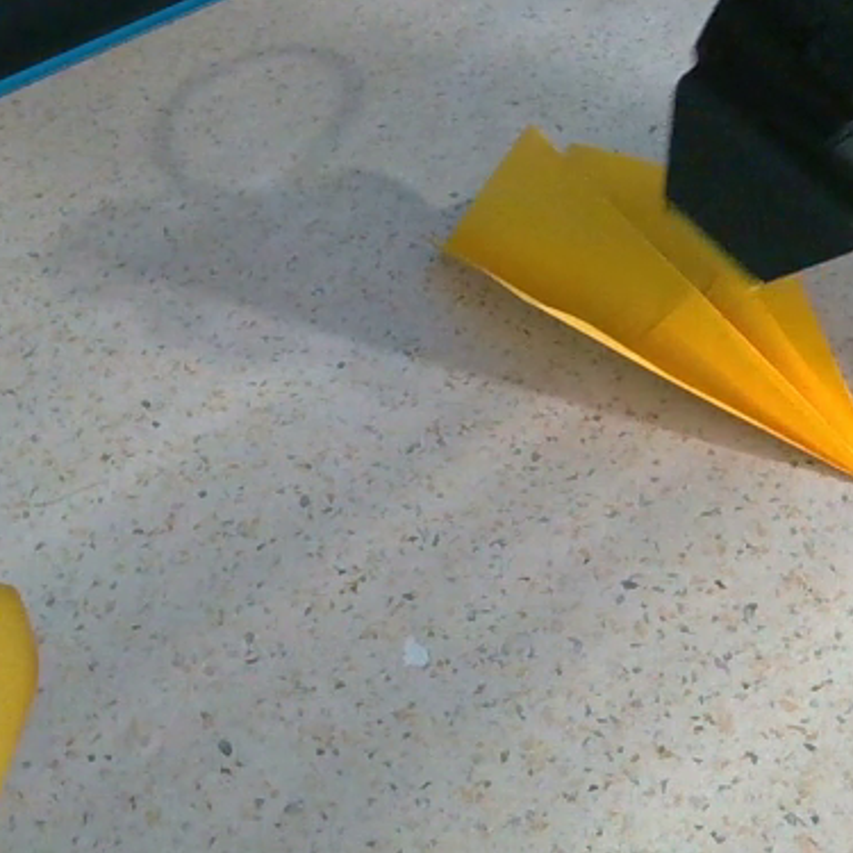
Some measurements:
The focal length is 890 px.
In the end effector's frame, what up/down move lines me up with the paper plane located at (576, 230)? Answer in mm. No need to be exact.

59mm down.

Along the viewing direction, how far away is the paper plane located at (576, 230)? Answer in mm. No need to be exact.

357mm.

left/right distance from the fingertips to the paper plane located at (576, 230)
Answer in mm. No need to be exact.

42mm right.

